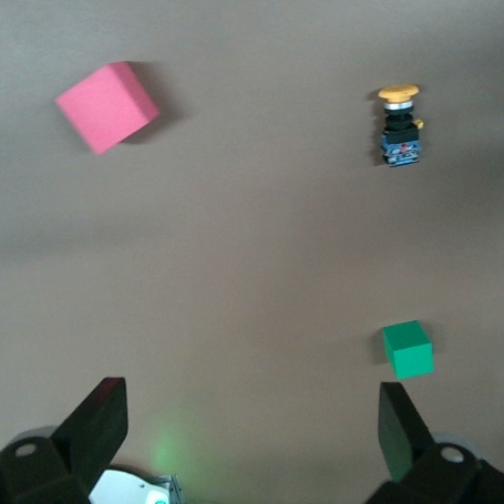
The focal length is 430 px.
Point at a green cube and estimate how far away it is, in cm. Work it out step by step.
Location: (408, 346)
Endpoints: (403, 323), (415, 375)
Span in the image = √((415 - 403)² + (375 - 323)²) = 53 px
Real span ≈ 6.7 cm
Distance from the camera = focal length × real span / span in the image = 430 × 6.7 / 53 = 54.4 cm
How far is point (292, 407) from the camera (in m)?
0.633
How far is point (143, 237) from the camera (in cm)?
50.3
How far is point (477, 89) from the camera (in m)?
0.458
